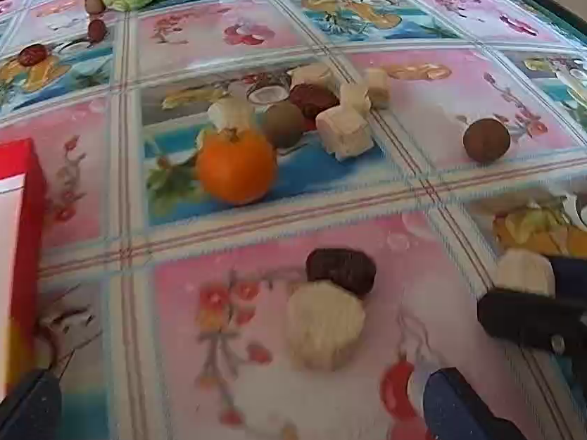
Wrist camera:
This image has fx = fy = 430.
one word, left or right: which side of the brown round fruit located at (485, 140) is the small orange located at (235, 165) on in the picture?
left
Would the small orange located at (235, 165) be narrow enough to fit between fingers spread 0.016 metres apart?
No
